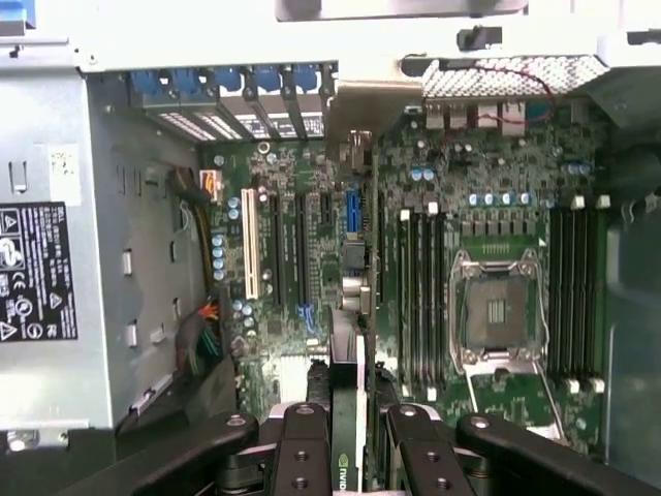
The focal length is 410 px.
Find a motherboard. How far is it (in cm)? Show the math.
Position in the image: (490, 247)
Endpoints: (213, 272), (603, 278)
Apparent size = sqrt((603 - 213)^2 + (278 - 272)^2) = 390 px
Physical size: about 31.6 cm
Distance from the camera = focal length * physical size / apparent size = 410 * 31.6 / 390 = 33.2 cm
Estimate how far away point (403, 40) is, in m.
0.172
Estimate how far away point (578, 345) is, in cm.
33.1
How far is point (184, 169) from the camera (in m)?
0.277
